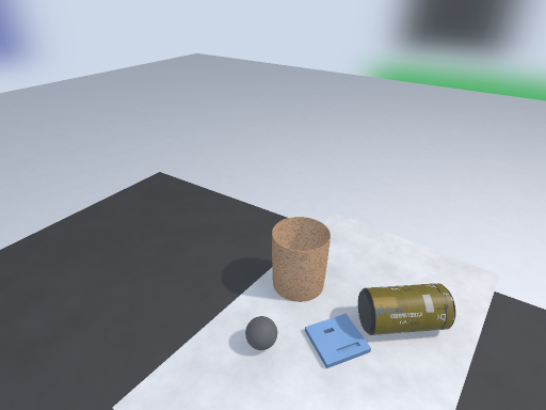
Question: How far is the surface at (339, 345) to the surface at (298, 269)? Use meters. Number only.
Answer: 0.120

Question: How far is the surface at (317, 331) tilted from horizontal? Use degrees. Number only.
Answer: 0

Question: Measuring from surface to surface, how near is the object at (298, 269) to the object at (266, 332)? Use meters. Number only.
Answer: 0.070

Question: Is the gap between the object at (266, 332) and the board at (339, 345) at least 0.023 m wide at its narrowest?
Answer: yes

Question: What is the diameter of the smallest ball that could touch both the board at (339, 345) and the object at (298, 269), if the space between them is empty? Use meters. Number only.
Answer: 0.051

